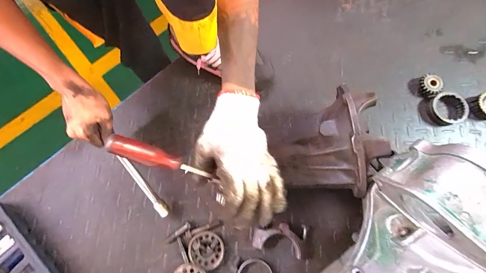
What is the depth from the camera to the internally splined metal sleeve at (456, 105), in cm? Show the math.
Edges: (428, 107), (469, 107)
Actual size parallel to the image plane ≈ 8.9 cm
Apparent size = 469 - 428 = 41 px
Focal length ≈ 250 px
Distance from the camera = focal length × actual size / apparent size = 250 × 8.9 / 41 = 54.3 cm
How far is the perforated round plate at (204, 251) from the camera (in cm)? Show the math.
Edges: (206, 230), (206, 271)
Actual size parallel to the image plane ≈ 7.9 cm
Apparent size = 271 - 230 = 41 px
Distance from the camera = focal length × actual size / apparent size = 250 × 7.9 / 41 = 48.2 cm
